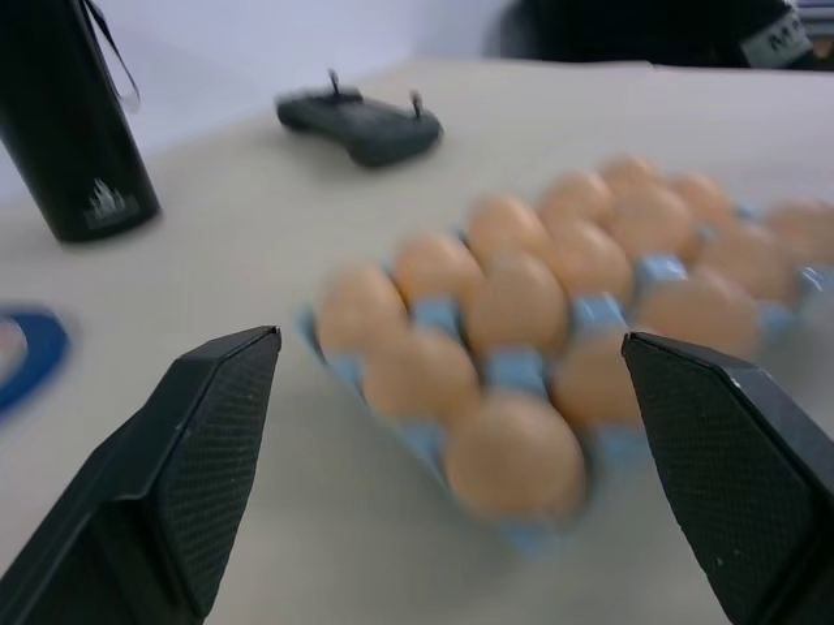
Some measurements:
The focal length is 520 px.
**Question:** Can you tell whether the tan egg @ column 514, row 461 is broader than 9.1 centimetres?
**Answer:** nope

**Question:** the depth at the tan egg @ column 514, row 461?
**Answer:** 5.6 inches

